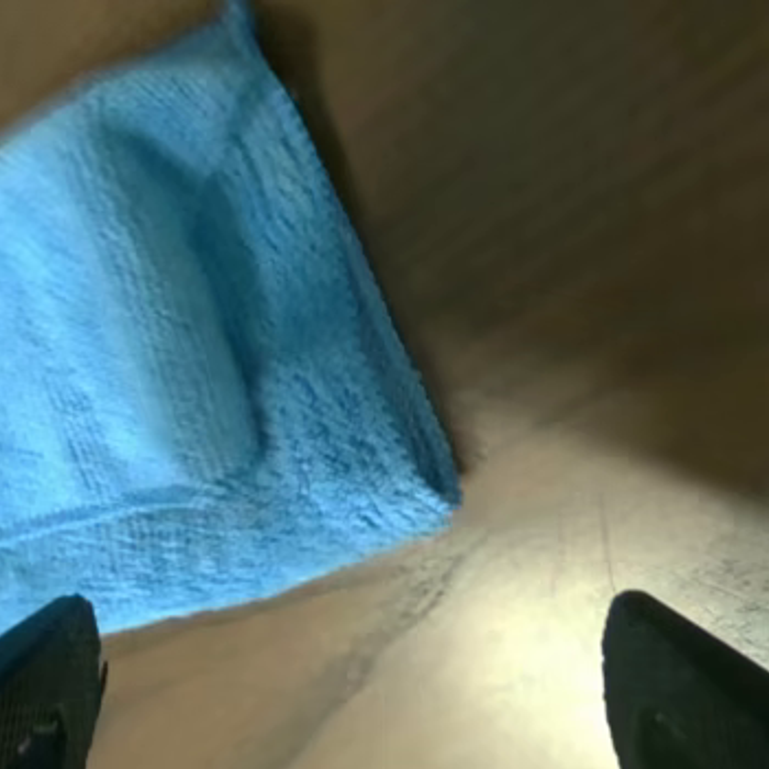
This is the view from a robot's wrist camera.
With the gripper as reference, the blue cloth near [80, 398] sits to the left.
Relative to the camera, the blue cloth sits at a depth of 0.143 m.
